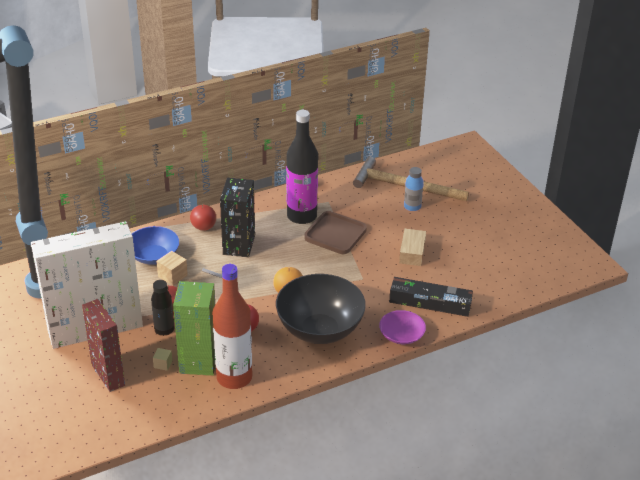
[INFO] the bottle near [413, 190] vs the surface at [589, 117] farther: the surface at [589, 117]
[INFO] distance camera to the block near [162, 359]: 7.7 feet
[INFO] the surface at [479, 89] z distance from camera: 16.3 feet
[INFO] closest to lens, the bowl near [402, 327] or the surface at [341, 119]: the bowl near [402, 327]
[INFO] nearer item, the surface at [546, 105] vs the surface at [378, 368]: the surface at [378, 368]
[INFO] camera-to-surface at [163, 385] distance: 7.7 feet
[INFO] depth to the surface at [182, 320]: 7.5 feet
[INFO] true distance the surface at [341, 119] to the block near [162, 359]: 3.7 feet
